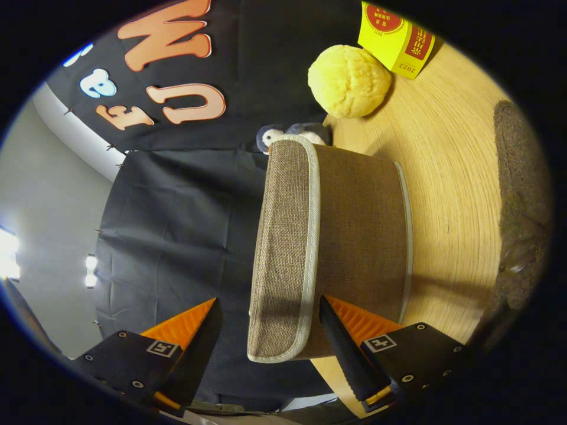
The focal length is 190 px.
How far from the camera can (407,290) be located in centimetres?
16.4

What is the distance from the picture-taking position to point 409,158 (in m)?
0.200

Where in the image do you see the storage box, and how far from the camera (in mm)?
(359, 236), 173 mm

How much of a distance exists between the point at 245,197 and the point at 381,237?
2.900ft

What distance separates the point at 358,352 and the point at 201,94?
83.2cm

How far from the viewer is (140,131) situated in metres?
0.795

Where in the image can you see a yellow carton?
(394, 38)

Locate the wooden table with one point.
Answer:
(453, 177)

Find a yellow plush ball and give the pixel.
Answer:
(350, 79)

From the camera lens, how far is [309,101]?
58.6 centimetres

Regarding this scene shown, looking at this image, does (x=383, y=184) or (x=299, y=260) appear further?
(x=383, y=184)

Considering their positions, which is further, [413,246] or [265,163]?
[265,163]

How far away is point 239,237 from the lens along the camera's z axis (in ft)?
3.009

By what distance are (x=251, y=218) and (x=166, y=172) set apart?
66.6 centimetres

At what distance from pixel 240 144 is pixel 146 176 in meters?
0.682

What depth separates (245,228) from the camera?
93.7 cm

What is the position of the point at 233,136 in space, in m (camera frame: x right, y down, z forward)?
(-0.247, -0.447, 0.896)

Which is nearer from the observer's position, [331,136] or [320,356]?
[320,356]

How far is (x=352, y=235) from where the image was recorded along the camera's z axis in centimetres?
17.2

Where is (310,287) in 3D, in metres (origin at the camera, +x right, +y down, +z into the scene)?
(0.020, 0.061, 0.128)

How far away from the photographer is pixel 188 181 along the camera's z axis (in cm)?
101.6
